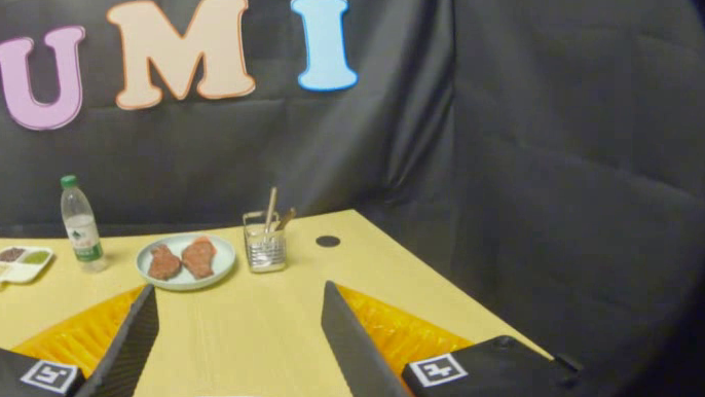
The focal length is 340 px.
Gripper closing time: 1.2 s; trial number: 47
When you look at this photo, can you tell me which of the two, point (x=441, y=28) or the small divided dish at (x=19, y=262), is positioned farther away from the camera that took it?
From the camera's viewpoint, the farther of point (x=441, y=28) and the small divided dish at (x=19, y=262) is point (x=441, y=28).
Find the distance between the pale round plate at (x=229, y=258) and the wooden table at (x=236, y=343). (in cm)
The direct distance between the pale round plate at (x=229, y=258) and the wooden table at (x=236, y=343) works out to 24.7cm.
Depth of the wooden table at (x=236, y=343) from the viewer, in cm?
From where the picture was taken, the wooden table at (x=236, y=343) is about 46.5cm away.
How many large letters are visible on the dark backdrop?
Three letters
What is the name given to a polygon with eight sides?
A polygon with eight sides is called an octagon.
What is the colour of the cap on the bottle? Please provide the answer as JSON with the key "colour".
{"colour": "green"}
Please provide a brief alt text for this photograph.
Robot gripper facing a table with food and a bottle
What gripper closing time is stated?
1.2 s
